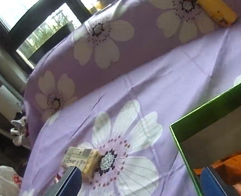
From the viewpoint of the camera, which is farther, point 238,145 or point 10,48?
point 10,48

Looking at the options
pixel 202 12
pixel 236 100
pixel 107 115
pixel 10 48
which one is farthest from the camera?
pixel 10 48

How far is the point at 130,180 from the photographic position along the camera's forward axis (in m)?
0.237

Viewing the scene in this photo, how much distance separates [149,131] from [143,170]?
0.236ft

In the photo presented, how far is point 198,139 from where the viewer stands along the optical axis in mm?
191

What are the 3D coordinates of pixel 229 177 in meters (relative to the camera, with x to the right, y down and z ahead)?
(0.093, 0.066, 0.112)

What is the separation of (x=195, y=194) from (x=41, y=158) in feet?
1.397

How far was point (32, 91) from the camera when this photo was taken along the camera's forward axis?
66.5cm

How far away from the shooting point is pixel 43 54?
4.178ft

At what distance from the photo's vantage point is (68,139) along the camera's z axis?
0.426 m

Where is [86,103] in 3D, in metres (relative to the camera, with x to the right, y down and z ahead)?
(-0.105, 0.014, 0.518)

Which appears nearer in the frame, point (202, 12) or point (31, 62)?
point (202, 12)

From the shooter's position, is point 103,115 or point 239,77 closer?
point 239,77

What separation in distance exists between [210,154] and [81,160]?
24.0 cm

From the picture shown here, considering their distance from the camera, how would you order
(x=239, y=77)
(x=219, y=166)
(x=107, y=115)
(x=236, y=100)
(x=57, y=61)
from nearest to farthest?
(x=219, y=166) < (x=236, y=100) < (x=239, y=77) < (x=107, y=115) < (x=57, y=61)

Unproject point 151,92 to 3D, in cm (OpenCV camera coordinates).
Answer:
(6.5, -1.1, 36.3)

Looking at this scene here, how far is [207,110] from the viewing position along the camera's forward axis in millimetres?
171

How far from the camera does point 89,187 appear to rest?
0.274 m

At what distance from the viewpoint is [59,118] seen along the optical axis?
0.556 m

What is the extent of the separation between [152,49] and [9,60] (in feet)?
3.990

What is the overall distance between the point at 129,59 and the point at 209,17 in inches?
11.64

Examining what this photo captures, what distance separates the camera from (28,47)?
1229 mm

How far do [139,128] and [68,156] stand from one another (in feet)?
0.567
